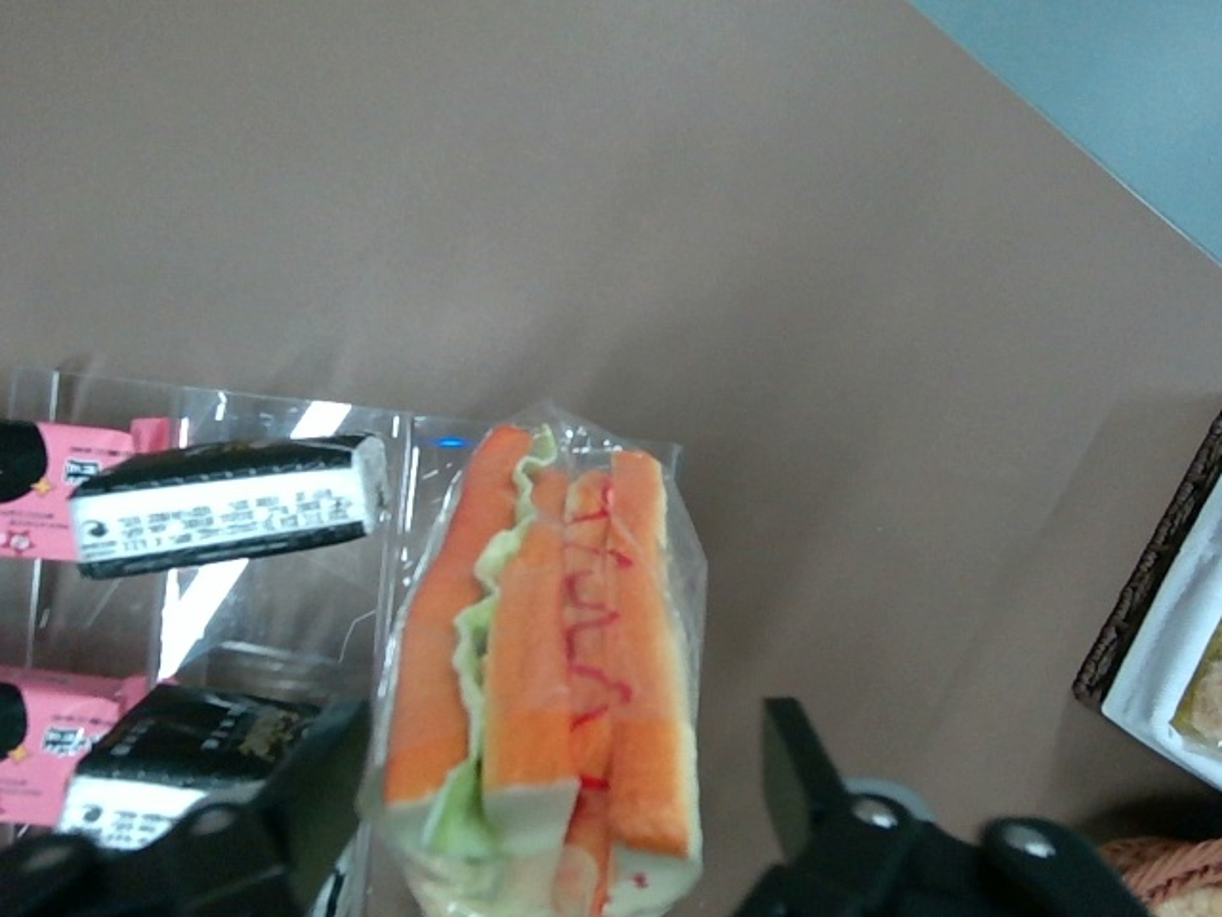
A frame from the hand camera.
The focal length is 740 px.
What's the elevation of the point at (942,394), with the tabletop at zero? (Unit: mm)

0 mm

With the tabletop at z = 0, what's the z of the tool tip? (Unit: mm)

202 mm

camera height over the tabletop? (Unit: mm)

354 mm

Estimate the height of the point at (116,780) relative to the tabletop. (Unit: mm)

144 mm

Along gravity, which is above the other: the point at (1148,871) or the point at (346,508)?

the point at (346,508)

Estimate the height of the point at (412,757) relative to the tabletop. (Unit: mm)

248 mm

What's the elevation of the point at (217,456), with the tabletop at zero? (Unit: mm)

135 mm

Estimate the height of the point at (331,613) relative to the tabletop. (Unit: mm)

0 mm

